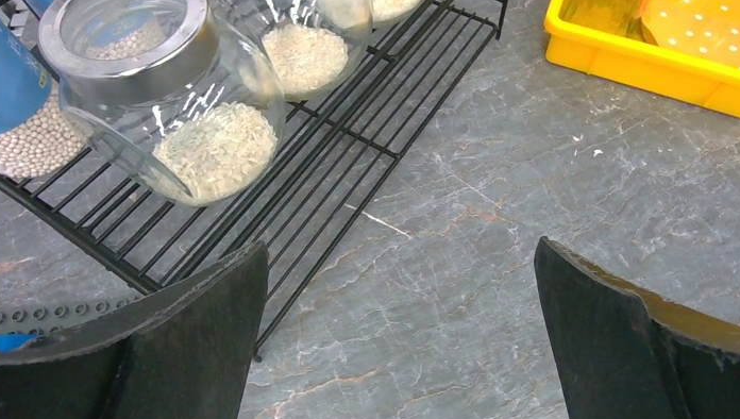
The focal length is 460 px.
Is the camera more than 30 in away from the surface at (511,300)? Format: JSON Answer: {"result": false}
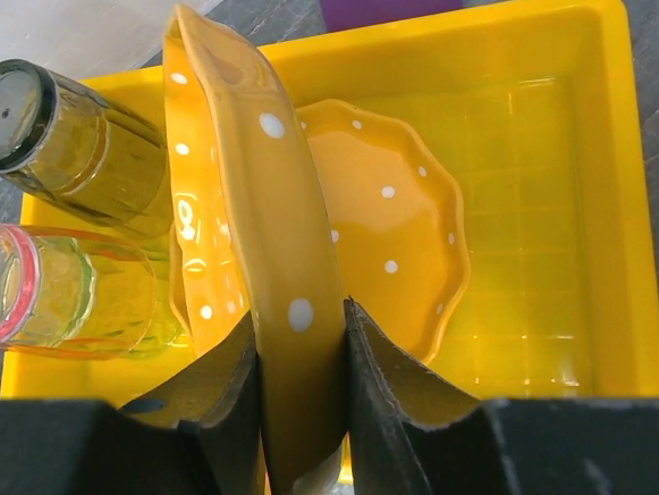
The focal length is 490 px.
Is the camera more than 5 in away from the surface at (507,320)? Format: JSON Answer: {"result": true}
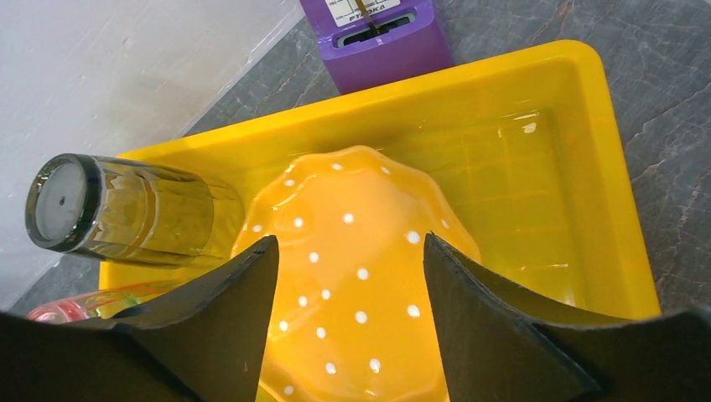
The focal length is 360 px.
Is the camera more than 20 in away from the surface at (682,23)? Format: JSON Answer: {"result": false}
